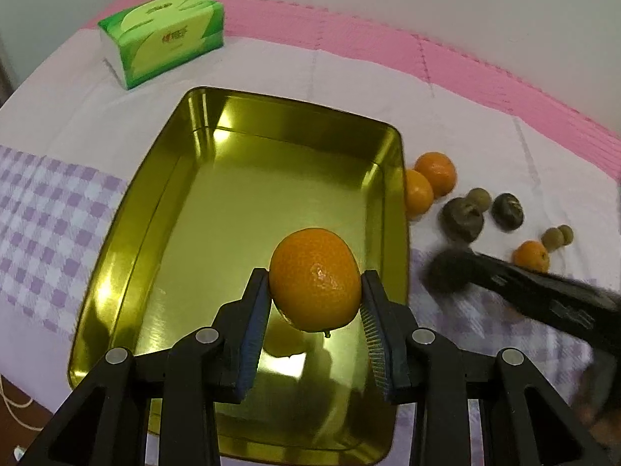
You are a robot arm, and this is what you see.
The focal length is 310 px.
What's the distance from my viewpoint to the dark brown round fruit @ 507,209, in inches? approximately 9.9in
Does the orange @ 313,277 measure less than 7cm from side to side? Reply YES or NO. YES
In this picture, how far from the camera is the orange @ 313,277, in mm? approximately 104mm
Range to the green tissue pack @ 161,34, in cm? approximately 25.9cm
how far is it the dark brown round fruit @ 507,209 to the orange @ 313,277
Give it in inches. approximately 9.3in
